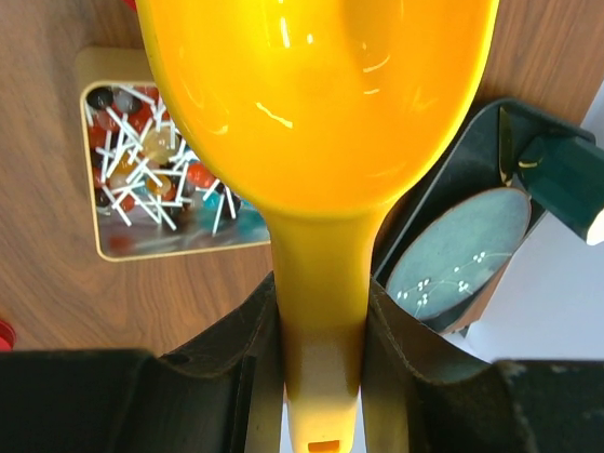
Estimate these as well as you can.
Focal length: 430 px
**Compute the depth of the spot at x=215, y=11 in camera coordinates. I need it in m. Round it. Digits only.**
0.07

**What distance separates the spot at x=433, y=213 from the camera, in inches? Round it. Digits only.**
17

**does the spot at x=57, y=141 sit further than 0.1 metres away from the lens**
Yes.

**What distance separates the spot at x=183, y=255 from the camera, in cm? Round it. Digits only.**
36

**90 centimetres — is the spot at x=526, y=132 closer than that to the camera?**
Yes.

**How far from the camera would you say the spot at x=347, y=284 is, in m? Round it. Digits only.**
0.10

